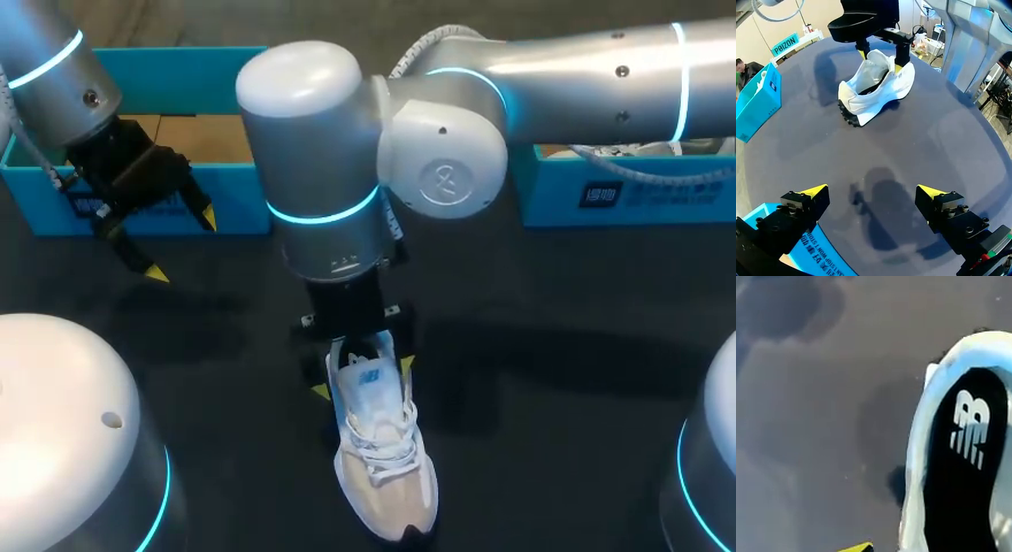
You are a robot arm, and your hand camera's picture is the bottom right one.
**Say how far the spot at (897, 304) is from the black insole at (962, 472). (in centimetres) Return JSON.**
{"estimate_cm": 17.6}

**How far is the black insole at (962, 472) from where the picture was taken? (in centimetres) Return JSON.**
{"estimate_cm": 16.8}

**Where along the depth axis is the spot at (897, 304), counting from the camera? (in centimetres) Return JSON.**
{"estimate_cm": 22.9}

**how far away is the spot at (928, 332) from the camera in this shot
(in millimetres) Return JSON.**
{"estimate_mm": 219}

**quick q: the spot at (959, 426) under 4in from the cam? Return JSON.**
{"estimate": false}

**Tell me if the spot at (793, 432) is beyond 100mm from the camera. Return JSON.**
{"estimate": true}

